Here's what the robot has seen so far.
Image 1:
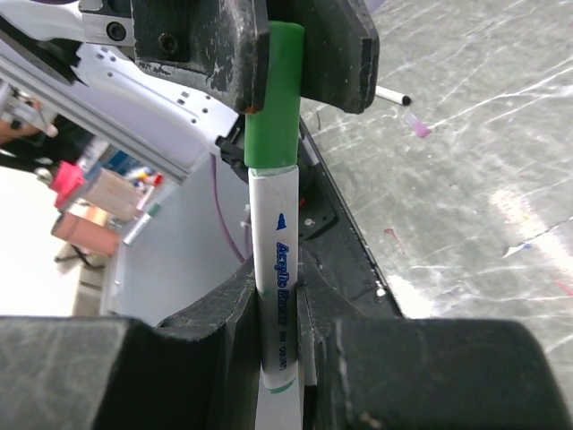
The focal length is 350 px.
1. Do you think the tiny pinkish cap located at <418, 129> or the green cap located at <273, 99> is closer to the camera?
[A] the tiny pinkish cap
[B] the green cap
B
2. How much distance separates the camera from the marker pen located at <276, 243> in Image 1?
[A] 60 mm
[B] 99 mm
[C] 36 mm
B
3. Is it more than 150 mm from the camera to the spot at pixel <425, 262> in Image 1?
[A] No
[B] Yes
B
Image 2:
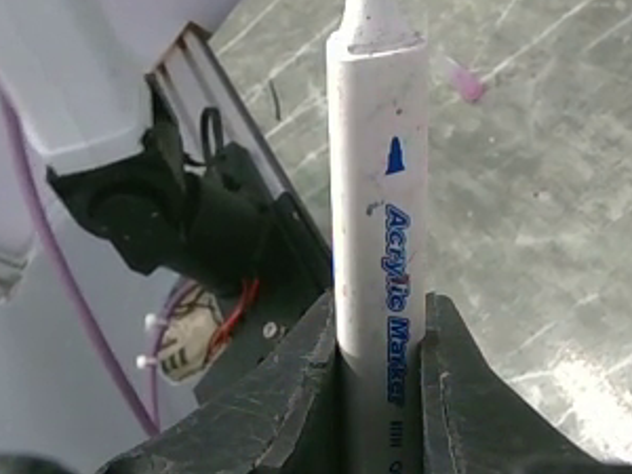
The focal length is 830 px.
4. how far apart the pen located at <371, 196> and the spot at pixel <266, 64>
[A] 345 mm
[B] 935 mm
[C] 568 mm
C
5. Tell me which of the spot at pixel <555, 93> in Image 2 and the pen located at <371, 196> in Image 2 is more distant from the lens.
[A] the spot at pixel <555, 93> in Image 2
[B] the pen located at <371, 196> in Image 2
A
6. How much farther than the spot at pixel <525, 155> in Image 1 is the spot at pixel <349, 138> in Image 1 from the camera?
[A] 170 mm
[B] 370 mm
A
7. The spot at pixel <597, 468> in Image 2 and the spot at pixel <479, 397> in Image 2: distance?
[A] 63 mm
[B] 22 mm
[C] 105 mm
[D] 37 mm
A
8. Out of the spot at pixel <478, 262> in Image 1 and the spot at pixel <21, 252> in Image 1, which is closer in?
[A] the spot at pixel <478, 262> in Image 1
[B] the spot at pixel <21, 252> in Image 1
A
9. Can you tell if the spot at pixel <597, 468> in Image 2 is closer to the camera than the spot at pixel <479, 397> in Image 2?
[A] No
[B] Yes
B
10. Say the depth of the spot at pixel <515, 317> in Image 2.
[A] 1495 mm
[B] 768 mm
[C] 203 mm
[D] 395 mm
D
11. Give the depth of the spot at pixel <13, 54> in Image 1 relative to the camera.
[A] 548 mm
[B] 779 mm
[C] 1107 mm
A
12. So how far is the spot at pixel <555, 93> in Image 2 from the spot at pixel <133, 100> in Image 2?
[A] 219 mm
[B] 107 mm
A
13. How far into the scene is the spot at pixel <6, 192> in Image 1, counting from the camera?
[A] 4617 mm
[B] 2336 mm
B
